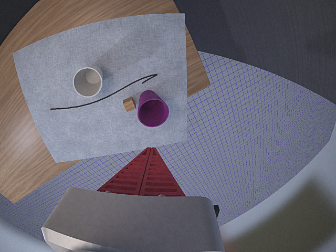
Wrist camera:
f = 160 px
**For this photo, is pixel [209, 114] or pixel [188, 45] closer to the camera?**
pixel [188, 45]

**Tell me how far into the scene the cube at pixel [129, 104] sits, measured from the camera.**
approximately 438 mm

**Estimate the camera's range to the cup at pixel [152, 109].**
approximately 471 mm

**What depth would a depth sensor at the camera report for pixel [200, 60]?**
approximately 447 mm

**closer one? pixel [208, 142] / pixel [175, 72]**
pixel [175, 72]

**From this vantage point, how far off is pixel [133, 79]?**
approximately 433 mm

**Estimate the camera's range to pixel [109, 122].**
approximately 483 mm

